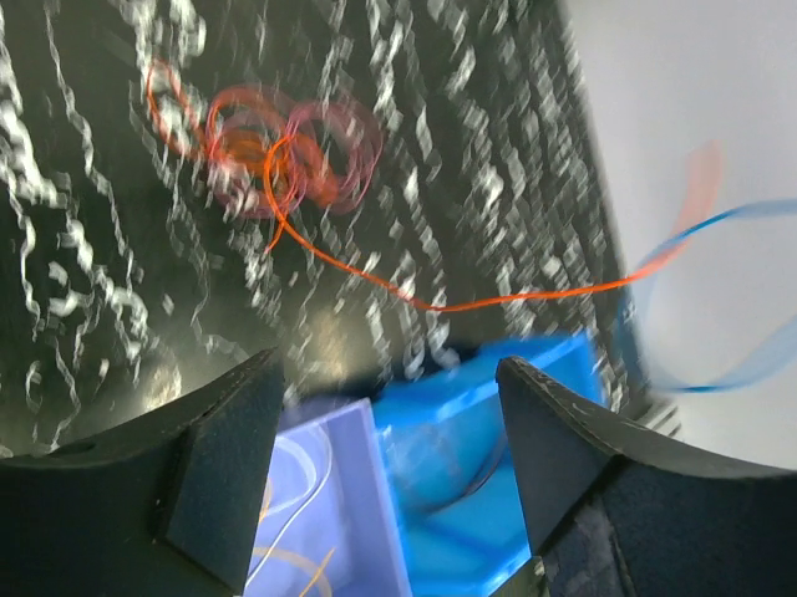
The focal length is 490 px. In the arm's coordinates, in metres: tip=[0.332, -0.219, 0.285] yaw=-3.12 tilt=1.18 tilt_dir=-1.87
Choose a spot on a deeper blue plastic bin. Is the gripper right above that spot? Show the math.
Deeper blue plastic bin: pixel (446, 552)
Going straight down, the gripper lands at: (179, 384)
Gap right in the picture ≈ 0.212 m
Gap up in the picture ≈ -0.135 m
Picture right, in the arm's axes = (cos(yaw), sin(yaw)) = (cos(-3.12), sin(-3.12)) = (-1.000, -0.022)
Picture up, in the arm's axes = (-sin(yaw), cos(yaw)) = (0.022, -1.000)
Move = gap right * picture right + gap up * picture up = 0.212 * (-1.000, -0.022) + (-0.135) * (0.022, -1.000) = (-0.215, 0.130) m
Target = tip + move = (0.332, -0.219) + (-0.215, 0.130) = (0.117, -0.089) m
Length of the move = sqrt((-0.215)^2 + 0.130^2) = 0.251 m
Lined up (within 0.02 m)? 0.251 >= 0.02, so no
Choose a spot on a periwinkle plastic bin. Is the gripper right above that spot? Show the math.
Periwinkle plastic bin: pixel (350, 519)
Going straight down, the gripper lands at: (179, 384)
Gap right in the picture ≈ 0.147 m
Gap up in the picture ≈ -0.109 m
Picture right, in the arm's axes = (cos(yaw), sin(yaw)) = (cos(-3.12), sin(-3.12)) = (-1.000, -0.022)
Picture up, in the arm's axes = (-sin(yaw), cos(yaw)) = (0.022, -1.000)
Move = gap right * picture right + gap up * picture up = 0.147 * (-1.000, -0.022) + (-0.109) * (0.022, -1.000) = (-0.149, 0.106) m
Target = tip + move = (0.332, -0.219) + (-0.149, 0.106) = (0.183, -0.113) m
Length of the move = sqrt((-0.149)^2 + 0.106^2) = 0.183 m
Lined up (within 0.02 m)? 0.183 >= 0.02, so no
